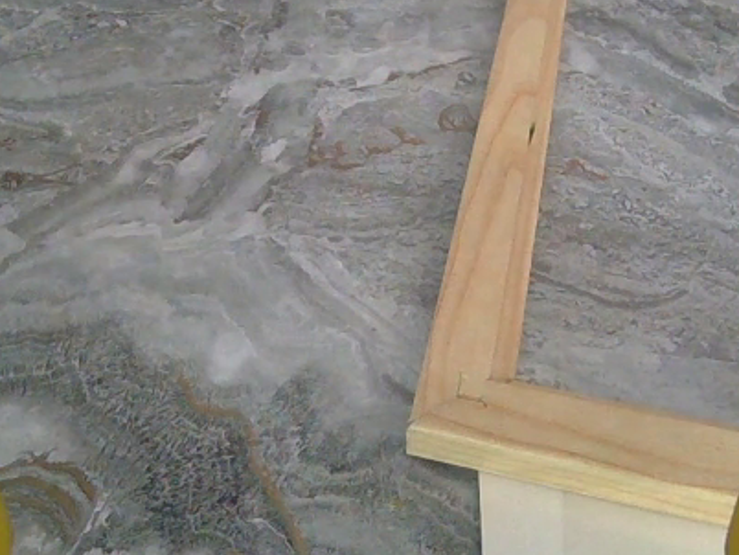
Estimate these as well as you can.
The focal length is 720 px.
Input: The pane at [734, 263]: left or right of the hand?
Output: right
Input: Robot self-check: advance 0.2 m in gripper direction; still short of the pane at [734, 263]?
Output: no
